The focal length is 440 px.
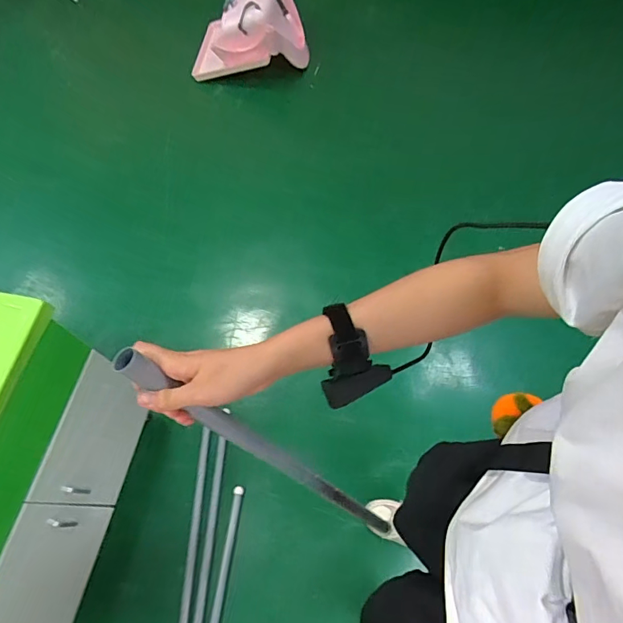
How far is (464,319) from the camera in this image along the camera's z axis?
0.426 metres

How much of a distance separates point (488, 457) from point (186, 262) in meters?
1.580

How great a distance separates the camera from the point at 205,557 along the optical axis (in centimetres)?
134.6

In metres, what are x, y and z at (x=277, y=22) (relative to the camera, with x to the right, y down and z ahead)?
(-0.186, -1.560, 2.358)

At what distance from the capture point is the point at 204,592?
130.4cm

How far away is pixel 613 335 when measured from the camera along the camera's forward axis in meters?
0.280

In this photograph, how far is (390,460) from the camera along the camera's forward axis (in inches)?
55.71

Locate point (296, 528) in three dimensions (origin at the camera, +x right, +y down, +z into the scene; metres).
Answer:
(-0.045, 0.655, 1.317)

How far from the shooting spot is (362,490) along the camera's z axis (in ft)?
4.461

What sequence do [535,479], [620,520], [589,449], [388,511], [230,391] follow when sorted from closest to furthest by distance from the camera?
[620,520]
[589,449]
[230,391]
[535,479]
[388,511]

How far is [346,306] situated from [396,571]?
47.48 inches

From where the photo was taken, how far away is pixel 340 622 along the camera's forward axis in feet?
4.218

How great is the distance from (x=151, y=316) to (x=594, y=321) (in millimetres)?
1681

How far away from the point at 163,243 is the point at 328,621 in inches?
60.23

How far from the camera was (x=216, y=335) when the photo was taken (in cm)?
171.0

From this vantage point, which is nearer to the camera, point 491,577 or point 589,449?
point 589,449

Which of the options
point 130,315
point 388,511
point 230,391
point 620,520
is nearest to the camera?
point 620,520

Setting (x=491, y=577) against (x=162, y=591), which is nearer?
(x=491, y=577)

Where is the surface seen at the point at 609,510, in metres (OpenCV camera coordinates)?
(0.178, 0.119, 0.260)

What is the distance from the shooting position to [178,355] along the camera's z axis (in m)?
0.403

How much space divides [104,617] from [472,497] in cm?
129.6

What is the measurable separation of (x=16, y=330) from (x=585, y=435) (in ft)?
3.002

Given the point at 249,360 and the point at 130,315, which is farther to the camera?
the point at 130,315
